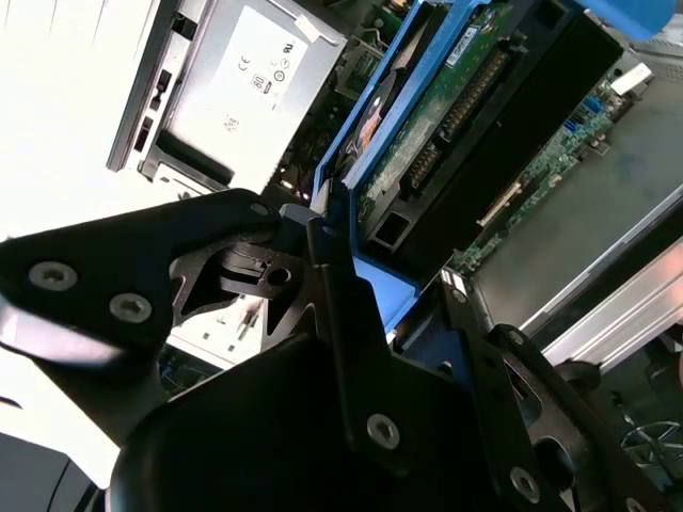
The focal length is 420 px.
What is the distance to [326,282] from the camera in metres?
0.093

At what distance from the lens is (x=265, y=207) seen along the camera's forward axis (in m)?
0.113

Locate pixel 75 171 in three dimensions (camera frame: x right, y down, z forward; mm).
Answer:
(-307, -96, 485)

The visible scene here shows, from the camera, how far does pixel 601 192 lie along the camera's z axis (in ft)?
1.216

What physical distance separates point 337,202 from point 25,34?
0.458 meters

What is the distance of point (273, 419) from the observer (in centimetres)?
6.7

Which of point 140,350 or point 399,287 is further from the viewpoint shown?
point 399,287

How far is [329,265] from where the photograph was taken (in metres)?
0.102

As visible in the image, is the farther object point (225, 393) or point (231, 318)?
point (231, 318)

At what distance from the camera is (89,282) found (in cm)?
6.9

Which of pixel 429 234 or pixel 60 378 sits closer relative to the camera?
pixel 60 378

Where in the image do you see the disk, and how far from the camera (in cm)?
(475, 101), 11.1 cm

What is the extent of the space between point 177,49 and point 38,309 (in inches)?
9.37

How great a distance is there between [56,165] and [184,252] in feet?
1.657

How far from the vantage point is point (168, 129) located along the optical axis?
0.286m

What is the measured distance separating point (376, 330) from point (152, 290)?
4.4cm

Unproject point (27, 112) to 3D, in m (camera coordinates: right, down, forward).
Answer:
(-0.340, -0.154, 0.453)

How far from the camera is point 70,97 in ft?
1.446
